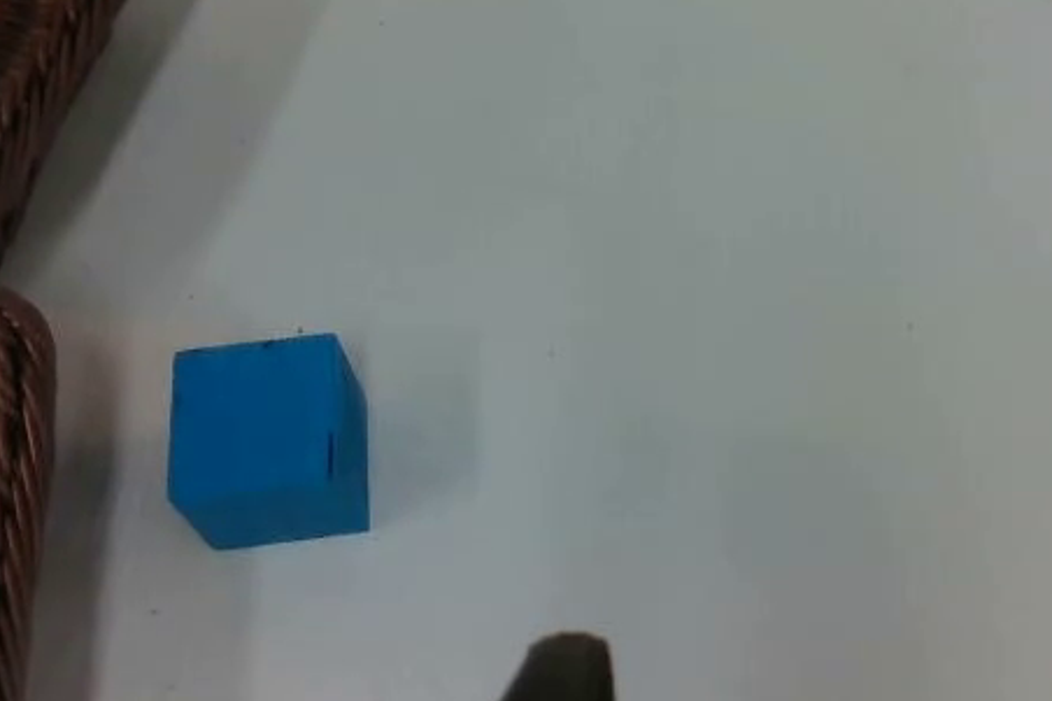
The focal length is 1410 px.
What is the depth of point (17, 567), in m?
0.403
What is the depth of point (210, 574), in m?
0.465
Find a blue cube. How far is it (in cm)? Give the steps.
Location: (271, 411)
Edge pixels: (254, 344), (277, 541)
Size in pixels = √((277 - 254)² + (541 - 344)²) = 198 px
Real size ≈ 6.5 cm
Distance = focal length × real size / size in pixels = 1410 × 6.5 / 198 = 46.3 cm
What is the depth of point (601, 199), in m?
0.532
